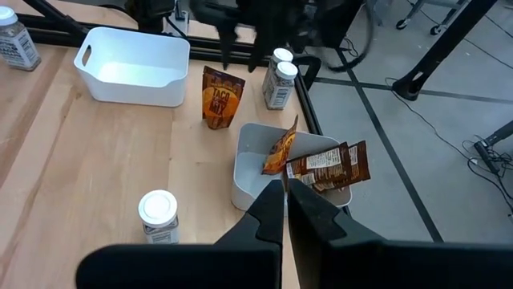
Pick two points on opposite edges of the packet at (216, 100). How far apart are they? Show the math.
Physical size ≈ 7.1 cm
Opposite edges: (202, 95), (237, 107)
Size in pixels = sqrt((237 - 202)^2 + (107 - 95)^2) = 37 px
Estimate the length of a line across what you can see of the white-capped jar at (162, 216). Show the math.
Physical size ≈ 4.0 cm
Opposite edges: (141, 218), (177, 216)
Size in pixels = sqrt((177 - 141)^2 + (218 - 216)^2) = 36 px
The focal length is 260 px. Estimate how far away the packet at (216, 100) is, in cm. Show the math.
Distance from the camera = focal length * physical size / size in pixels = 260 * 7.1 / 37 = 49.9 cm
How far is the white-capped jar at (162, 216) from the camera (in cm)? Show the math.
Distance from the camera = focal length * physical size / size in pixels = 260 * 4.0 / 36 = 28.9 cm
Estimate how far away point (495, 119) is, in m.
2.421
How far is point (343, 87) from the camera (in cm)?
218.2
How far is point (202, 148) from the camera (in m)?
0.502
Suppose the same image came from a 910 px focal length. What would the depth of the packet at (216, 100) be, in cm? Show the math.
Distance from the camera = focal length * physical size / size in pixels = 910 * 7.1 / 37 = 174.6 cm
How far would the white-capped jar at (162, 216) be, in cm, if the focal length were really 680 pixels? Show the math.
Distance from the camera = focal length * physical size / size in pixels = 680 * 4.0 / 36 = 75.6 cm
